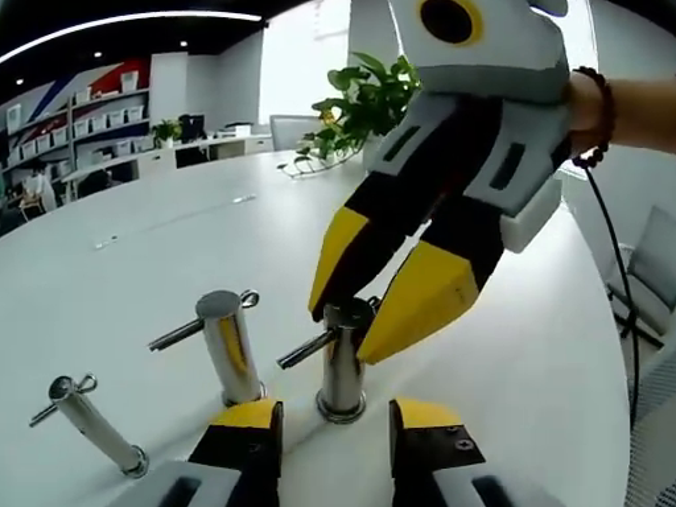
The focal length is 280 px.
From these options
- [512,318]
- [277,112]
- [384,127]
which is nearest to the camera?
[512,318]

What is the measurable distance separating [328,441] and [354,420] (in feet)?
0.061

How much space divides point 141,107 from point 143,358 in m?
5.465

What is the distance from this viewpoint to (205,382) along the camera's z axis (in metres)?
0.136

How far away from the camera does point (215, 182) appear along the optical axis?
0.602 meters

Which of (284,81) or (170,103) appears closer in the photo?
(284,81)

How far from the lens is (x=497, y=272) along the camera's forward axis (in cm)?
27.9

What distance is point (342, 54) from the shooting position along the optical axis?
8.902ft

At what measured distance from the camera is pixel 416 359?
165mm

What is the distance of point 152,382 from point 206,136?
3894 millimetres

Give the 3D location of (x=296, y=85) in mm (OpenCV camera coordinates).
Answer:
(-547, -2322, 3311)

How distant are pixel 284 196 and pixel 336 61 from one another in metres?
3.215

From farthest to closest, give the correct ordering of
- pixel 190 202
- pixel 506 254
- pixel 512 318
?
pixel 190 202
pixel 506 254
pixel 512 318

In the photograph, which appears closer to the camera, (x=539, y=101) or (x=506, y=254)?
(x=539, y=101)

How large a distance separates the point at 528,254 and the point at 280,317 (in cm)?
35.6

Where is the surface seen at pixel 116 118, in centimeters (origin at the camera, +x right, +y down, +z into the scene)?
(-372.6, -245.3, 324.9)

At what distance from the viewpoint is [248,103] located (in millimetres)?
4036

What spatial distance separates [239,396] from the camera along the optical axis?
11.8cm

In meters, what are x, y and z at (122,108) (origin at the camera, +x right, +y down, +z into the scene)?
(-3.711, -2.665, 3.311)

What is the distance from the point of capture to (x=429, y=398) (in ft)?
0.452

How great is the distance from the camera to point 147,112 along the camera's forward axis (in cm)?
370.2

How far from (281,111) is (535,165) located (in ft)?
13.699

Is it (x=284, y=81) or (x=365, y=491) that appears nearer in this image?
(x=365, y=491)
